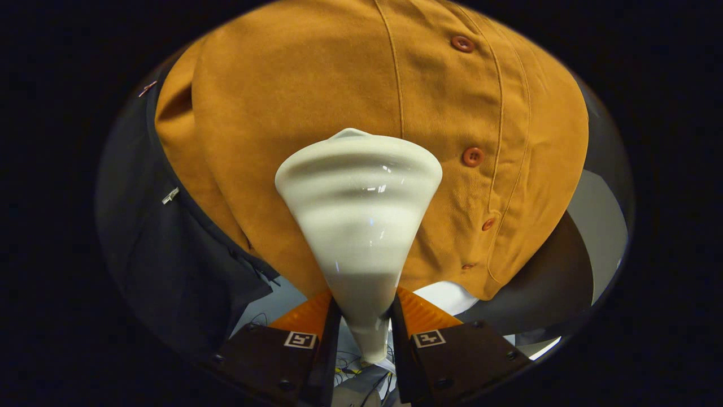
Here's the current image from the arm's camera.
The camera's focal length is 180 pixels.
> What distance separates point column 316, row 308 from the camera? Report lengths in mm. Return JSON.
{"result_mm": 103}
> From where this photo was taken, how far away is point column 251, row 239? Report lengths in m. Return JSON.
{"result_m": 0.134}
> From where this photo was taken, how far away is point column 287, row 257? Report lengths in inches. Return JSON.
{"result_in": 5.8}
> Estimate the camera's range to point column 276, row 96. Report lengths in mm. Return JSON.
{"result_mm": 76}
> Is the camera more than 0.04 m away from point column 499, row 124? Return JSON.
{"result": true}
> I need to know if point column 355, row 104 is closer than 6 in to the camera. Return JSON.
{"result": true}
